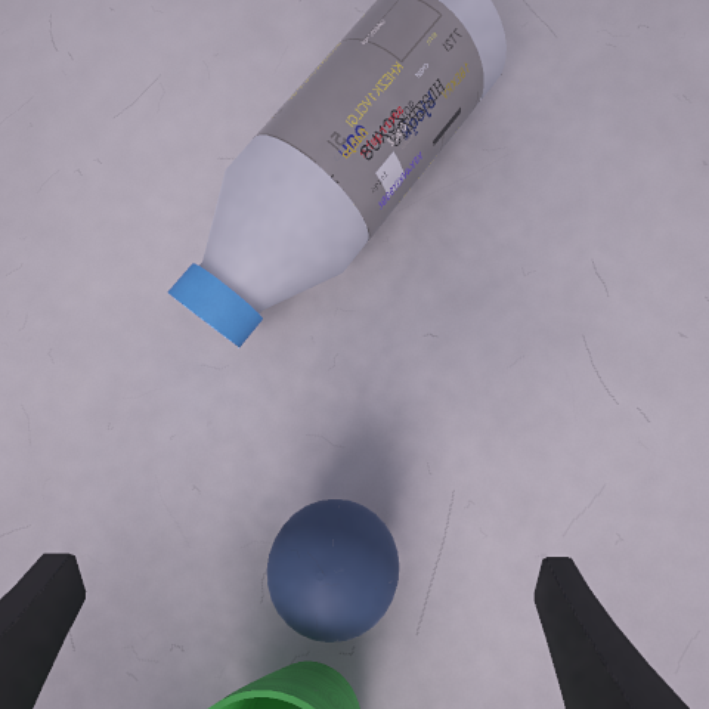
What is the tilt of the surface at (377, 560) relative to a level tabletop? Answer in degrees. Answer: 50°
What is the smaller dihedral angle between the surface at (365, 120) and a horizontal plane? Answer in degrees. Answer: 28°
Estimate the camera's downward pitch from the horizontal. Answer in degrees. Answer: 72°
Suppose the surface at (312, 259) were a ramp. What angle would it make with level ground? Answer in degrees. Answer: 71°
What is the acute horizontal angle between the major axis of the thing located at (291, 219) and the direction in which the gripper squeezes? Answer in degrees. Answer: 54°
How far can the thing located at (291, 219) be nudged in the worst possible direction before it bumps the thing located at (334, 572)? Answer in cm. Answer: 6 cm
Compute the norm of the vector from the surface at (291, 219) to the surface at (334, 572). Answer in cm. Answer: 10 cm
